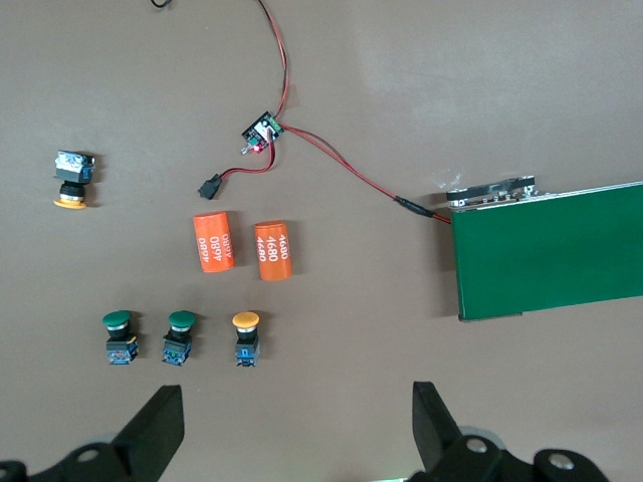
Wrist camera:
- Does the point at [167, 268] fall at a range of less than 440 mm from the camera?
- no
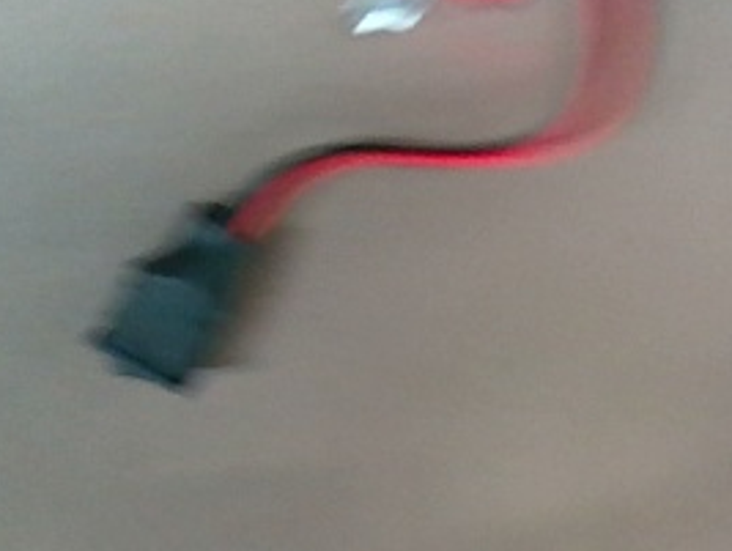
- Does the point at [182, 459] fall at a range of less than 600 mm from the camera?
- yes
